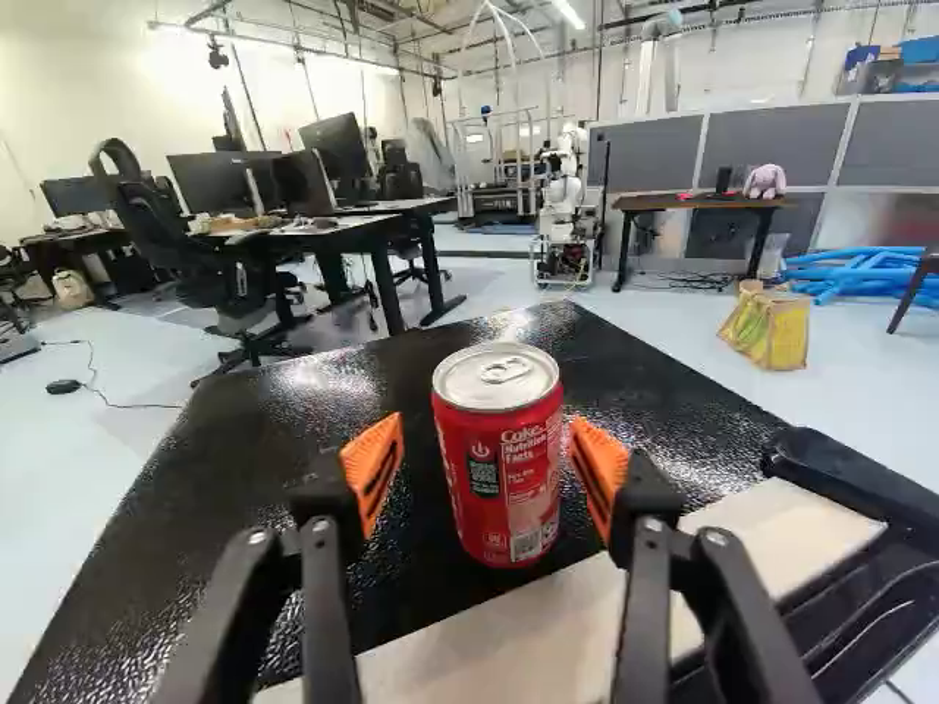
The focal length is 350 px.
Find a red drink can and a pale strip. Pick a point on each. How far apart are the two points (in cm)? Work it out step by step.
Red drink can: at (502, 475), depth ≈ 14.5 cm
Pale strip: at (514, 646), depth ≈ 15.2 cm
Difference across the image ≈ 7.7 cm
Depth difference = 15.2 - 14.5 = 0.7 cm
Total distance = √(difference across the image² + depth difference²) = √(7.7² + 0.7²) = 7.7 cm
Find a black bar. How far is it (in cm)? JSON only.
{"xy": [844, 475], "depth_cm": 19.4}
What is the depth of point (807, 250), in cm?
262.0
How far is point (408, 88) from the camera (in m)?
6.521
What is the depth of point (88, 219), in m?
3.656
